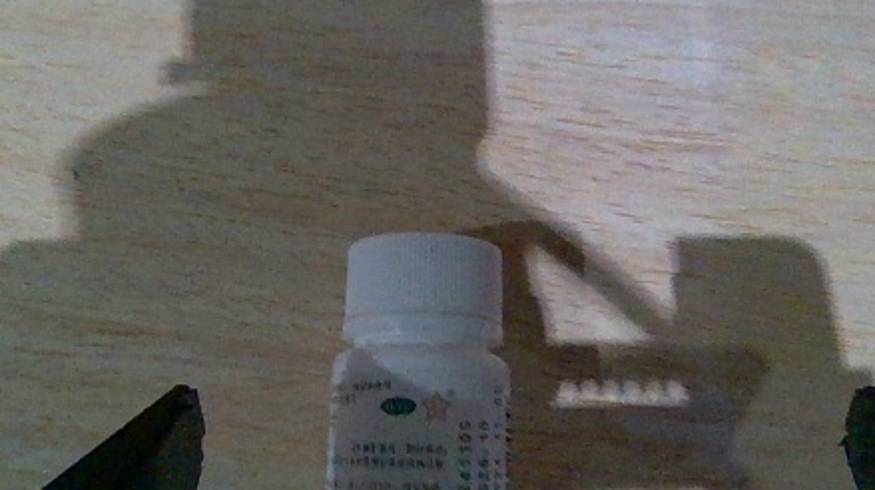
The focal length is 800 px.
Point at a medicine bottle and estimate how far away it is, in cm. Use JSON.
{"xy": [419, 433], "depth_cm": 11.6}
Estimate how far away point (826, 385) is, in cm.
14.8
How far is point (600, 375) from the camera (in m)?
0.148
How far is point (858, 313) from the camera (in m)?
0.152
